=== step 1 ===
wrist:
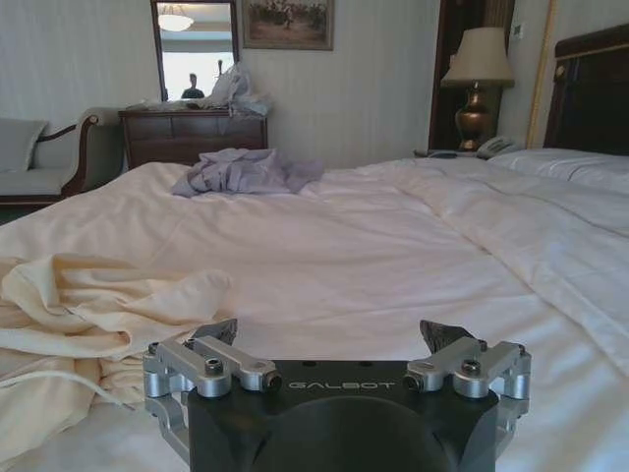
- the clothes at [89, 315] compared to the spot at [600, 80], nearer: the clothes at [89, 315]
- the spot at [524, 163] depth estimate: 1.66 m
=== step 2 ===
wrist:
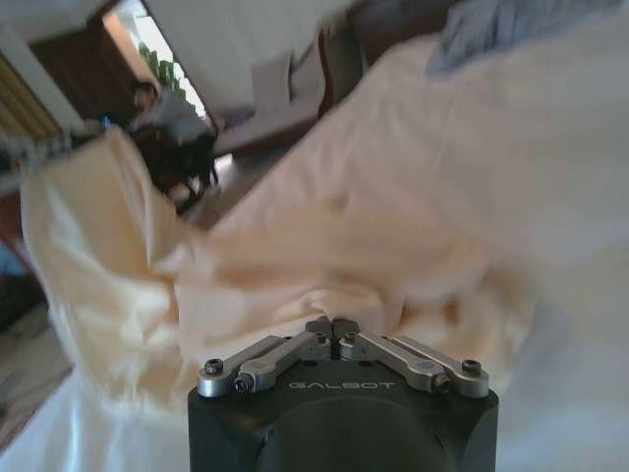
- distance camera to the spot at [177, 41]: 4.06 m
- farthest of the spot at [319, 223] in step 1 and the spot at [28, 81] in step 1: the spot at [28, 81] in step 1
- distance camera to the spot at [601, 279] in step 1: 0.53 m
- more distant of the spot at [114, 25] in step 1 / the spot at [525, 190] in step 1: the spot at [114, 25] in step 1
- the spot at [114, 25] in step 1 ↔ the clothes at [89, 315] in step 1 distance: 3.69 m
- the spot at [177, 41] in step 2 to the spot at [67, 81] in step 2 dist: 1.24 m
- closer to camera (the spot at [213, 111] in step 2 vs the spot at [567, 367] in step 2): the spot at [567, 367] in step 2
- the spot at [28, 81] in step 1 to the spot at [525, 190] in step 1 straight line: 3.96 m
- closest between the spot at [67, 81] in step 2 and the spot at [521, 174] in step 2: the spot at [521, 174] in step 2
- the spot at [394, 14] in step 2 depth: 2.73 m
